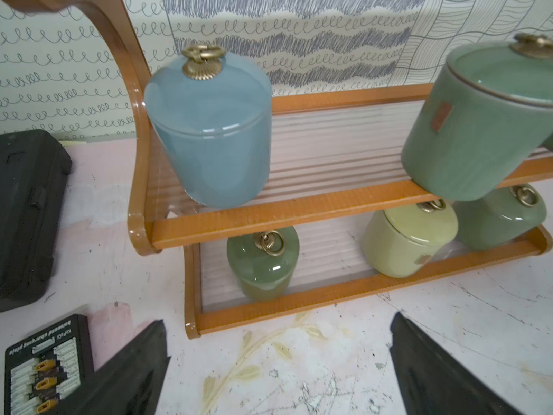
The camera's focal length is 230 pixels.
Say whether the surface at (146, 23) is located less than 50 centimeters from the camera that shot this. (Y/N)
Y.
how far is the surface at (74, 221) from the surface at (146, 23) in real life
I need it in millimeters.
287 millimeters.
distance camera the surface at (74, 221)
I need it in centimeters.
34.6 centimeters.
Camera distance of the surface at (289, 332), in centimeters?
28.5 centimeters.
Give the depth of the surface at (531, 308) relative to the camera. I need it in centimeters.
30.7 centimeters.
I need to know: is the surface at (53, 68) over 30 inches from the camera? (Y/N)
N.
